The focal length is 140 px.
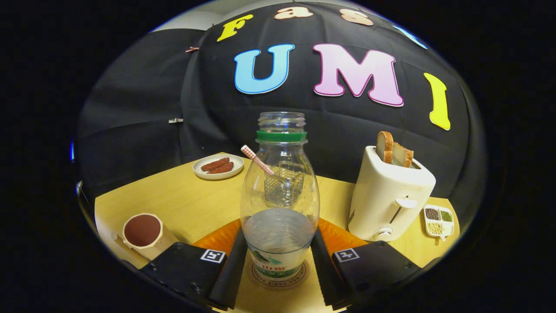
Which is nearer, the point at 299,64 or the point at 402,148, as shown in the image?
the point at 402,148

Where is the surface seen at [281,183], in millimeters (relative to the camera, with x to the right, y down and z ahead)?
(0, 15, 87)

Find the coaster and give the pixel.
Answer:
(279, 284)

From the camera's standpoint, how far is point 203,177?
0.437m

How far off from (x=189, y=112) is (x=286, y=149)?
3.146 ft

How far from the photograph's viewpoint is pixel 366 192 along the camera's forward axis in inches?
7.47

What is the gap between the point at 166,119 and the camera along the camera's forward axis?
660 mm

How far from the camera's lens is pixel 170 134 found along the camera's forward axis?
2.338 ft

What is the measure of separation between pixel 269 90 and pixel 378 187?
548 mm

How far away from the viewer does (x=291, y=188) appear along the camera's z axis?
0.287 ft

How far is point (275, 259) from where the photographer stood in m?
0.092

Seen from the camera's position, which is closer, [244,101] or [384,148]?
[384,148]

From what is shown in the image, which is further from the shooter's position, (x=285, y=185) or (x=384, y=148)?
(x=384, y=148)

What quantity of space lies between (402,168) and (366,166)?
81mm

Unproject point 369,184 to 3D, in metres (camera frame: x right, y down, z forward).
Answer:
(0.134, 0.039, 0.185)

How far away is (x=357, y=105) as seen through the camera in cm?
39.8

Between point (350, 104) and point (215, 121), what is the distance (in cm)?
68.4

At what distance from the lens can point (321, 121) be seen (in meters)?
0.475
